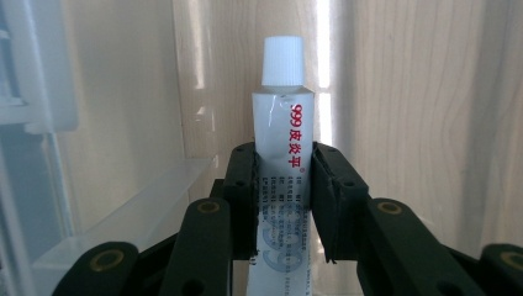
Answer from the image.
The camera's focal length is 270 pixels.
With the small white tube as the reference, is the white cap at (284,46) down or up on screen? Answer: Up
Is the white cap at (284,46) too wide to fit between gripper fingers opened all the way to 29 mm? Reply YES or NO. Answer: NO
